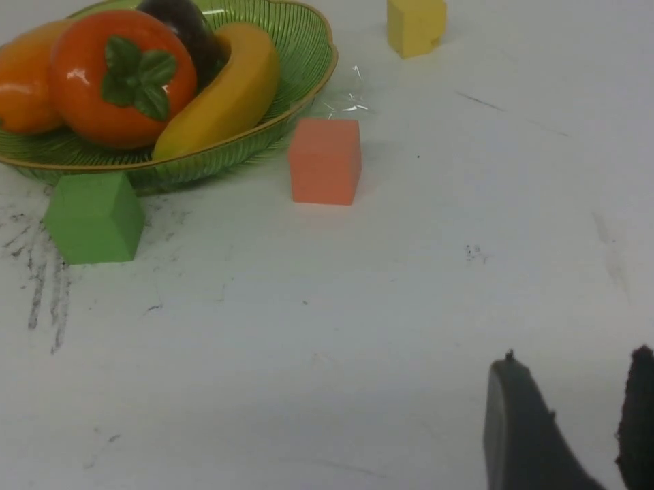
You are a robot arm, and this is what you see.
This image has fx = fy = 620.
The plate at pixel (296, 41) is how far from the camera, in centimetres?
47.0 cm
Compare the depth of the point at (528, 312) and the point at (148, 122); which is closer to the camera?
the point at (528, 312)
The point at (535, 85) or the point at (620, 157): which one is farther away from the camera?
the point at (535, 85)
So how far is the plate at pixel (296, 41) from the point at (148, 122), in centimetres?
14.9 cm
